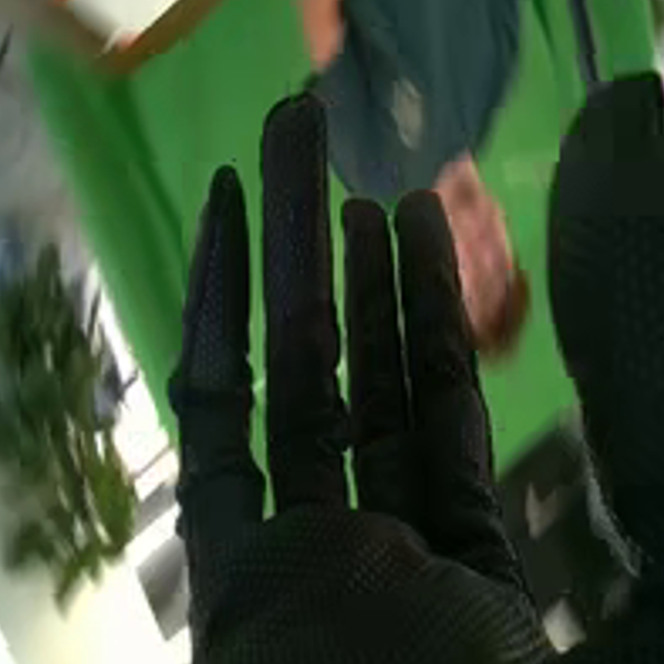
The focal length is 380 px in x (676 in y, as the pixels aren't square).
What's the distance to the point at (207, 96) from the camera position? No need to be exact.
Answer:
The range from the camera to the point at (207, 96) is 122 cm.
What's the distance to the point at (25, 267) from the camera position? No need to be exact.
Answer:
The range from the camera to the point at (25, 267) is 212 cm.
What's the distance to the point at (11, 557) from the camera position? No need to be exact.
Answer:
The range from the camera to the point at (11, 557) is 206 cm.
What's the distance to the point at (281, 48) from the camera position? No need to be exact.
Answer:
The range from the camera to the point at (281, 48) is 122 cm.
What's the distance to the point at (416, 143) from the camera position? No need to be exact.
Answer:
The range from the camera to the point at (416, 143) is 88 cm.
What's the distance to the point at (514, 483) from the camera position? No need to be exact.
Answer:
The range from the camera to the point at (514, 483) is 255 cm.
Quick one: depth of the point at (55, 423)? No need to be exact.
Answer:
The camera depth at the point at (55, 423) is 220 cm.
